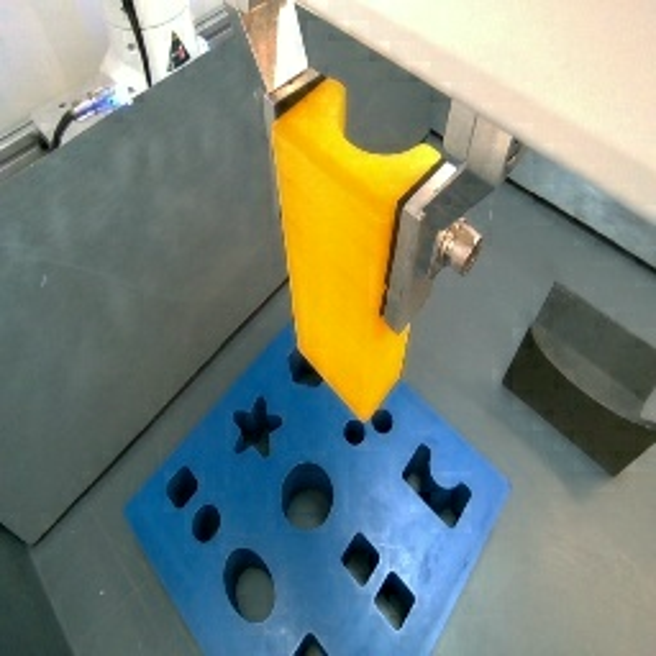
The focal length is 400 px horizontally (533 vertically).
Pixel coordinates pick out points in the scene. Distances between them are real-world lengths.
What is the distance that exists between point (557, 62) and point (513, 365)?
1.285 feet

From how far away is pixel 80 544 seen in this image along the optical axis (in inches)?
14.64

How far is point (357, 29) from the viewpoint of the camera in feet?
0.28

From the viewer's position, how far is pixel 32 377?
0.34 meters

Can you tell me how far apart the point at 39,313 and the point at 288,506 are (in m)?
0.25

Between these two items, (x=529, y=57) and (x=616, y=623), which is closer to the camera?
(x=529, y=57)

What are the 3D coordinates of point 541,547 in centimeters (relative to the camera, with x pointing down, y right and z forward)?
(14.8, 20.2, 36.3)

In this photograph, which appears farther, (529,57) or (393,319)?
(393,319)

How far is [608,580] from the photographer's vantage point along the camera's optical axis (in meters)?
0.35

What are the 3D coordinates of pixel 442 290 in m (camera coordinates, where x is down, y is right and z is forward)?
(-0.038, 0.152, 0.501)

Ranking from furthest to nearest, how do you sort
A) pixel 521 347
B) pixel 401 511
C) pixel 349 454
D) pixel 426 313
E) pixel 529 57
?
pixel 426 313 > pixel 521 347 > pixel 349 454 > pixel 401 511 > pixel 529 57

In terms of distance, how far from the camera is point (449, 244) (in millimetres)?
121

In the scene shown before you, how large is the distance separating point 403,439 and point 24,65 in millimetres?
643

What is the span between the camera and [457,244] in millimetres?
121

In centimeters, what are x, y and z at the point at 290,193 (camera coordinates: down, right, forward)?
(-3.7, -1.1, 14.5)

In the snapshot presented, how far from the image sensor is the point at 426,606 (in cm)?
29.9

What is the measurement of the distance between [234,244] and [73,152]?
0.17 m

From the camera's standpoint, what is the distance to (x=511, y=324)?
47.7 centimetres

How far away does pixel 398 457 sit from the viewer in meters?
0.35

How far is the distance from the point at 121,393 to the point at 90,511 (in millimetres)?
89

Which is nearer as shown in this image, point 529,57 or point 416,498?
point 529,57

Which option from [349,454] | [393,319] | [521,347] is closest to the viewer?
[393,319]

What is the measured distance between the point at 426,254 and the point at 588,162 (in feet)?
0.19
